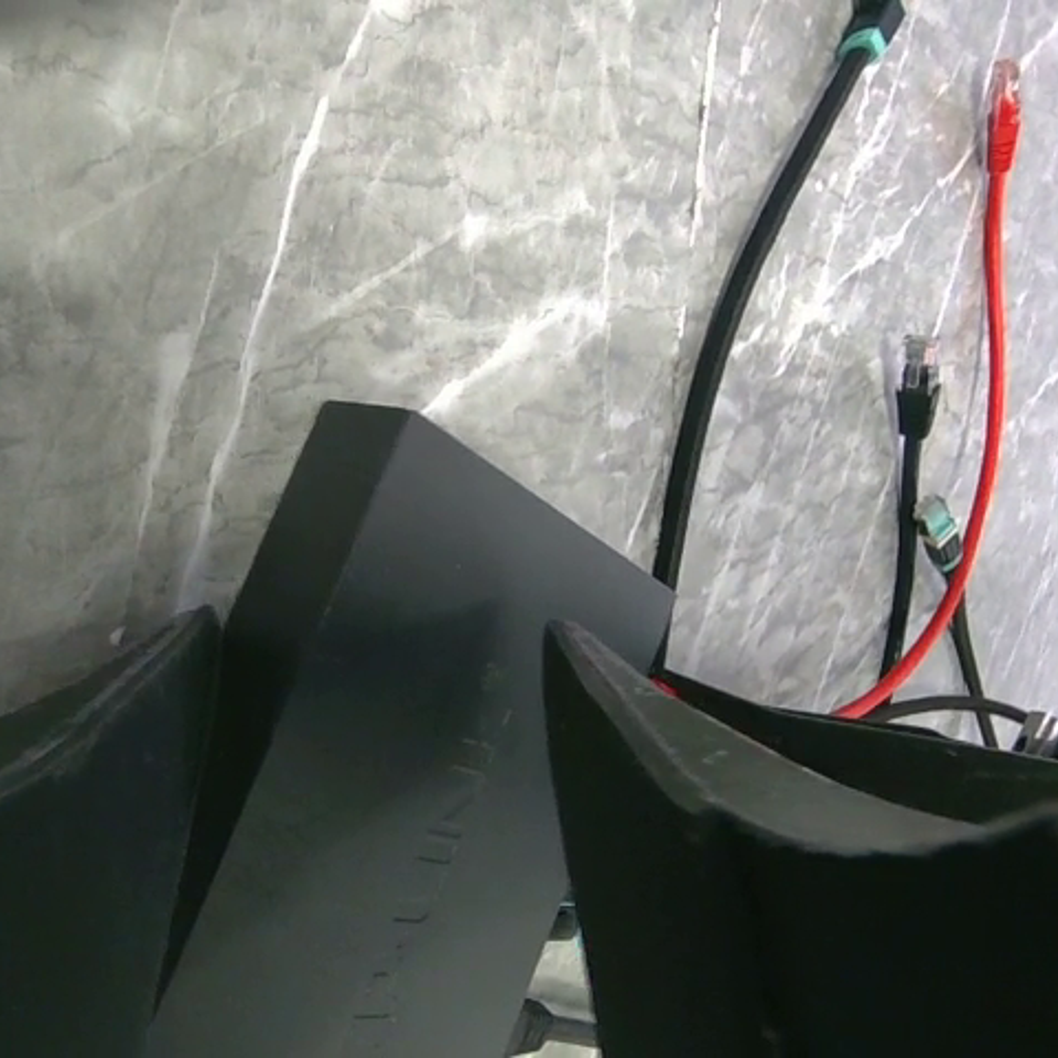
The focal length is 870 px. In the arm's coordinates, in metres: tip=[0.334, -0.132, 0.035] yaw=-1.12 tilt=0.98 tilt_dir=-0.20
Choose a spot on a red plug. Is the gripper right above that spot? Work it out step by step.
Red plug: pixel (1006, 111)
Spot straight below the gripper: (379, 637)
Error right in the picture ~ 0.332 m
Error up in the picture ~ 0.158 m
Picture right, in the arm's axes = (cos(yaw), sin(yaw)) = (cos(-1.12), sin(-1.12)) = (0.436, -0.900)
Picture up, in the arm's axes = (-sin(yaw), cos(yaw)) = (0.900, 0.436)
Move = error right * picture right + error up * picture up = 0.332 * (0.436, -0.900) + 0.158 * (0.900, 0.436) = (0.287, -0.230) m
Goal = tip + move = (0.334, -0.132) + (0.287, -0.230) = (0.621, -0.362) m
Length of the move = sqrt(0.287**2 + (-0.230)**2) = 0.368 m
Lined up (within 0.02 m)? 0.368 >= 0.02, so no
